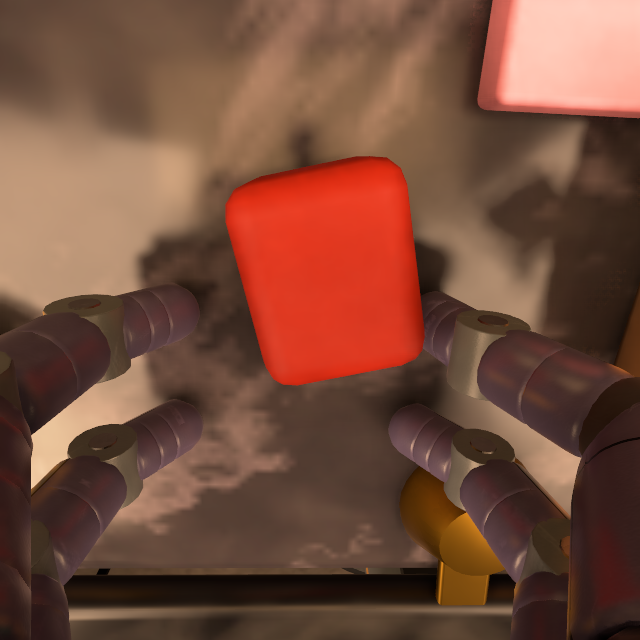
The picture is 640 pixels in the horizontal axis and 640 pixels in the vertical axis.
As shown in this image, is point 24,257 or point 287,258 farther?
point 24,257

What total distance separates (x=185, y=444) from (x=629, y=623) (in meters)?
0.13

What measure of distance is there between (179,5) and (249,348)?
106 mm

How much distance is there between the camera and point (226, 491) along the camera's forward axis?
18.0 centimetres

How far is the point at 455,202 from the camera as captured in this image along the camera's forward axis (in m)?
0.14

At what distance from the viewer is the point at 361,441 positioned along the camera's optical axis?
174 mm

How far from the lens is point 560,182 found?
5.54 inches

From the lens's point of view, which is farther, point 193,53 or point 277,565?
point 277,565

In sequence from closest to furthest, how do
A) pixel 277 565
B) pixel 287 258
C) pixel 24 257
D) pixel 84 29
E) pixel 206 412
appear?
pixel 287 258, pixel 84 29, pixel 24 257, pixel 206 412, pixel 277 565

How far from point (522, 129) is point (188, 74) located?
103 millimetres

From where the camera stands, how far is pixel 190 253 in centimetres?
14.4

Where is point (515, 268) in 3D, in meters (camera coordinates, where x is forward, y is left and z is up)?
(0.151, -0.069, 0.018)

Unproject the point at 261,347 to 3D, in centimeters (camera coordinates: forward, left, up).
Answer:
(11.3, 1.5, -0.7)

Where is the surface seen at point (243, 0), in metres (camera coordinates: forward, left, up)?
(0.120, 0.021, 0.089)

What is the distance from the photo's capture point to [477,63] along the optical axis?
0.13 m

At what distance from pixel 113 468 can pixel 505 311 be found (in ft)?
0.46

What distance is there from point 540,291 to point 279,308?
10.2cm

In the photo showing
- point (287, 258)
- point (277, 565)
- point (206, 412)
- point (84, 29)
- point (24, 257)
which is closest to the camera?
point (287, 258)

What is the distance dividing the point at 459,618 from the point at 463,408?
108mm

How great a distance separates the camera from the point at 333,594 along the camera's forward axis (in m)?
0.20

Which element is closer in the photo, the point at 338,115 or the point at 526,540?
the point at 526,540

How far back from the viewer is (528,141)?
13.6 cm

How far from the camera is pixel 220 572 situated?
1436 millimetres
